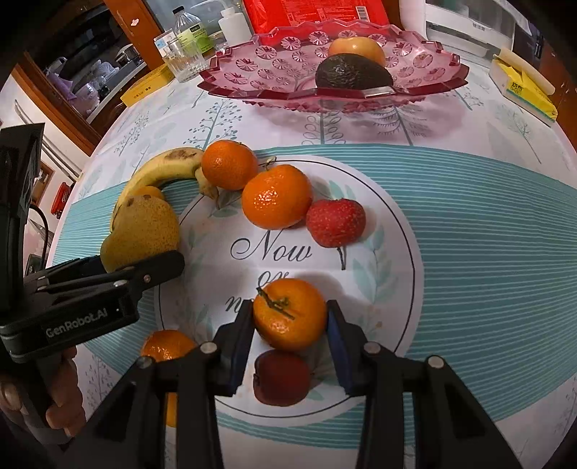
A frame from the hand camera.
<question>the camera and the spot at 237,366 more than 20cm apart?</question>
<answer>No</answer>
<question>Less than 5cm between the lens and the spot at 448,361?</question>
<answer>No</answer>
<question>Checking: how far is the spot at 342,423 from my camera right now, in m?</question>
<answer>0.100m</answer>
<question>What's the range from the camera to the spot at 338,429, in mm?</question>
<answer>98mm</answer>
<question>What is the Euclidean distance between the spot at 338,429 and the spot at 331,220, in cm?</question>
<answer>12.7cm</answer>
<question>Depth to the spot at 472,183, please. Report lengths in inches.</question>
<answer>5.2in</answer>
